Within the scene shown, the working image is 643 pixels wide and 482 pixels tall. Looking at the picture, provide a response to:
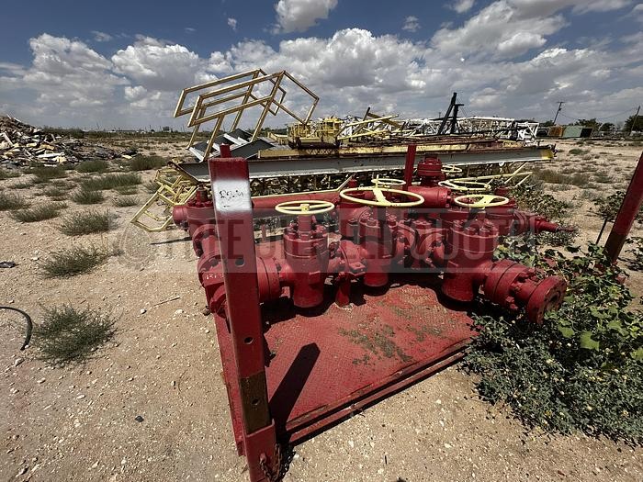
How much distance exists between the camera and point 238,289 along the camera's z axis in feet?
3.99

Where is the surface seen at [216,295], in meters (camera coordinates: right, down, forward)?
(-0.83, 0.43, 2.22)

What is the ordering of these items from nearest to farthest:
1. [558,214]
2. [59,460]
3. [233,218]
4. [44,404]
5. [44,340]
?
1. [233,218]
2. [59,460]
3. [44,404]
4. [44,340]
5. [558,214]

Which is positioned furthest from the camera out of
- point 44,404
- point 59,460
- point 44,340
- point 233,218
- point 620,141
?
point 620,141

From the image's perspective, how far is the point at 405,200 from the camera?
11.7ft

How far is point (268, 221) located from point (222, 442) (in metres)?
5.42

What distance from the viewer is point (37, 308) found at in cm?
355

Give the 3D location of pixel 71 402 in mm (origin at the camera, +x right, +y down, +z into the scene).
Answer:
(-2084, 1346, 2348)

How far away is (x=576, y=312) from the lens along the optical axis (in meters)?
2.44

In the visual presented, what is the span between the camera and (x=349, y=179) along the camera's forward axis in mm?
6133

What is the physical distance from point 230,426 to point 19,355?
94.5 inches

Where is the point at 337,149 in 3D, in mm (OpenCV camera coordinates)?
(314, -1796, 5512)

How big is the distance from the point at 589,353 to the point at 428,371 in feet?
4.13

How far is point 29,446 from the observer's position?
2.02m

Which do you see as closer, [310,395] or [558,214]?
[310,395]

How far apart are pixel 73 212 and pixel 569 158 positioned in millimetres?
29055

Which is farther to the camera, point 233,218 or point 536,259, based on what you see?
point 536,259

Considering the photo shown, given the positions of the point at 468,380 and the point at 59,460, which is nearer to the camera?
the point at 59,460

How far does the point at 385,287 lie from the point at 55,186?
1307 cm

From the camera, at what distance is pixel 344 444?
2027 millimetres

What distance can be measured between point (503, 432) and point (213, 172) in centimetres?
262

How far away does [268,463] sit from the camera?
67.1 inches

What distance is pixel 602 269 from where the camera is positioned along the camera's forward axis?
2.81m
